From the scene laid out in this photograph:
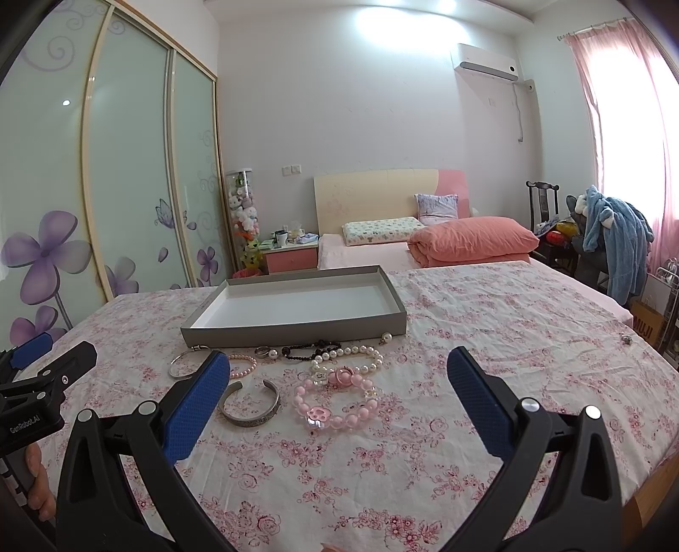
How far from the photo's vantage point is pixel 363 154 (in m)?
2.253

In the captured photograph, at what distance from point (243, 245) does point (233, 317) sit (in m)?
2.024

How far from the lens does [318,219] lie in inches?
91.73

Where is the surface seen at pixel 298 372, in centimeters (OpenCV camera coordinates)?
(-4.7, 11.3, 29.0)

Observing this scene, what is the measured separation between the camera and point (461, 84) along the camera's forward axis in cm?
200.1

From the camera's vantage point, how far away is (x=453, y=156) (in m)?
2.271

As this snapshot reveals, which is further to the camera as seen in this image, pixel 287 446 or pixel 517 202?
pixel 517 202

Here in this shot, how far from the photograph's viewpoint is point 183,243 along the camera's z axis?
5.118 feet

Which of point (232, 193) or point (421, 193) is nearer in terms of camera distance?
point (232, 193)

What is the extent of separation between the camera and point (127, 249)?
3.321 ft

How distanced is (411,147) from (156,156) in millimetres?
2157

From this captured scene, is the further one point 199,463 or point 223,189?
point 223,189

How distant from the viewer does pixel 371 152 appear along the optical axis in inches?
88.61

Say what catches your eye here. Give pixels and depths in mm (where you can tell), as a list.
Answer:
- white pearl bracelet (352,351)
- silver cuff (251,421): 212 mm
- empty grey tray (293,336): 334 mm
- black bead strand (306,353)
- chunky pink bead bracelet (340,423)
- small trinket (627,339)

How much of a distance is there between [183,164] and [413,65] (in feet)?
7.659

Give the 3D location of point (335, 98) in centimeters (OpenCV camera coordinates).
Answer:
(-4.0, -166.8, 206.0)

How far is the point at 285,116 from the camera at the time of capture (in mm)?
2097

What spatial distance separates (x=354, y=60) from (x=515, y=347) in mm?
2750
